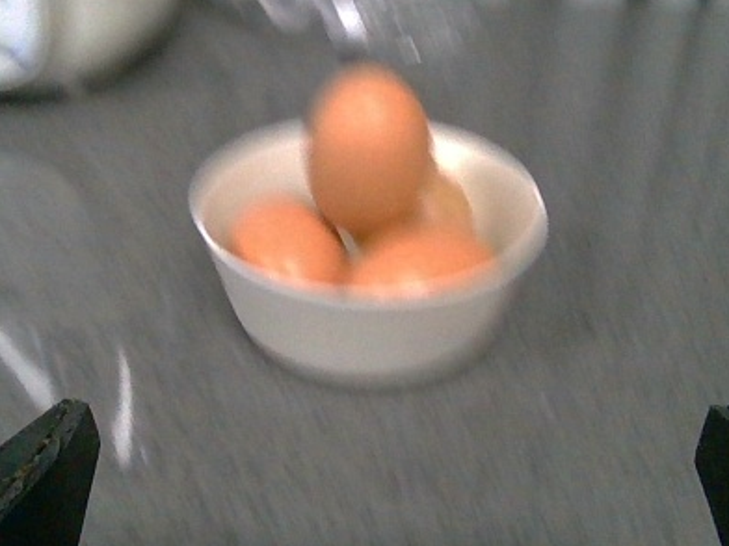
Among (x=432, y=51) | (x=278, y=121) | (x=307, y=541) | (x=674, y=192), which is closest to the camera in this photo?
(x=307, y=541)

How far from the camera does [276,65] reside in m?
0.504

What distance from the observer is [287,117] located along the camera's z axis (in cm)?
43.2

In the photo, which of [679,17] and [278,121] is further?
[679,17]

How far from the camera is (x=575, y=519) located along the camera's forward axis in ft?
0.684

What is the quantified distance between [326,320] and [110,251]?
0.443ft

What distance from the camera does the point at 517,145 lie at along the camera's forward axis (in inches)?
16.04

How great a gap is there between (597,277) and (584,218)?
0.158 ft

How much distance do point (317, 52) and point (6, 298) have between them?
0.315 meters

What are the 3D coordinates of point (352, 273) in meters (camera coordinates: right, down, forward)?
(-0.004, 0.000, 0.248)

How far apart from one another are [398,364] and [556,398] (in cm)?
5.5

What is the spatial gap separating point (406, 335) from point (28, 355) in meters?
0.136

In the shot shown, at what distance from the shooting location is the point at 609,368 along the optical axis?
0.260m

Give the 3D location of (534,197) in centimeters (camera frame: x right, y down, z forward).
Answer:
(5.9, -2.6, 25.9)

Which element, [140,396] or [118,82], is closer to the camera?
[140,396]

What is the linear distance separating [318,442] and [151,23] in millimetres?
363

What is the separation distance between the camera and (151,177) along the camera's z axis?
36.7 centimetres

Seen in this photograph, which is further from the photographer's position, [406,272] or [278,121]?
[278,121]

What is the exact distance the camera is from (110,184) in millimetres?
360

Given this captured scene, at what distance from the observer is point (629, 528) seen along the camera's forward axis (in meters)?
0.206

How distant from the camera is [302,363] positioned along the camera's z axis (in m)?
0.242

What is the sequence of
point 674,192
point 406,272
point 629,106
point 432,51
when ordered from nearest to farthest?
point 406,272, point 674,192, point 629,106, point 432,51

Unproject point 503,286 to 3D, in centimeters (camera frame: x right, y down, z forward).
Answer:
(4.2, 0.4, 22.8)
